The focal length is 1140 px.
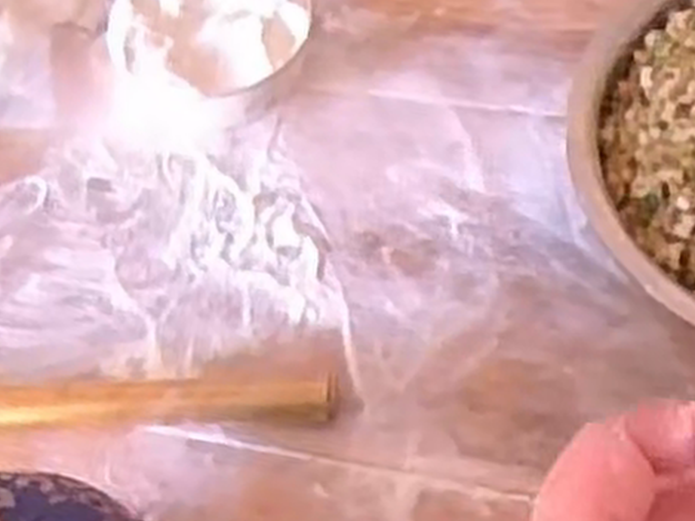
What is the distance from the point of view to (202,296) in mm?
643

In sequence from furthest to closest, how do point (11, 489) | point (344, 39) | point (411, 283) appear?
1. point (344, 39)
2. point (411, 283)
3. point (11, 489)

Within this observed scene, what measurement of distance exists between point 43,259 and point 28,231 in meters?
0.02

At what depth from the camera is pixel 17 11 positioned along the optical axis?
73.3cm

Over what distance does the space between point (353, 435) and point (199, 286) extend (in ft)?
0.42

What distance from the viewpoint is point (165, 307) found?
64.0cm

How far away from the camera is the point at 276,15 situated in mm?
657

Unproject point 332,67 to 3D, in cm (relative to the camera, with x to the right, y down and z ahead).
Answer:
(-0.9, -12.2, 71.8)

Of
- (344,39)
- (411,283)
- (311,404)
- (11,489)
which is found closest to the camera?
(11,489)

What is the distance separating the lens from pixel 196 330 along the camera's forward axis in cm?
63.0

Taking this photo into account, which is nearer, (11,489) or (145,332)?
(11,489)

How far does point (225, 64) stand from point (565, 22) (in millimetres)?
225

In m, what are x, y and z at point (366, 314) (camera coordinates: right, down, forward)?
(0.011, 0.030, 0.630)

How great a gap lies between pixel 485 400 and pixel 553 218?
0.397ft

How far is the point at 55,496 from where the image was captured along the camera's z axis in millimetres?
408

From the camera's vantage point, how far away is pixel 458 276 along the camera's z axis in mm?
641

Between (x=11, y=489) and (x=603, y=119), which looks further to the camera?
(x=603, y=119)

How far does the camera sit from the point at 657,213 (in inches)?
22.91

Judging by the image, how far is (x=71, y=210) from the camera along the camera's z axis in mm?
677

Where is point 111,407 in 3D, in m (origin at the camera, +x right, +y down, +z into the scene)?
(-0.123, 0.077, 0.595)

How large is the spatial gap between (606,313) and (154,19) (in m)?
0.31

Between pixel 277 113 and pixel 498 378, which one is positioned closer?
pixel 498 378

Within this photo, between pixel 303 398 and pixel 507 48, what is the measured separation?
276mm
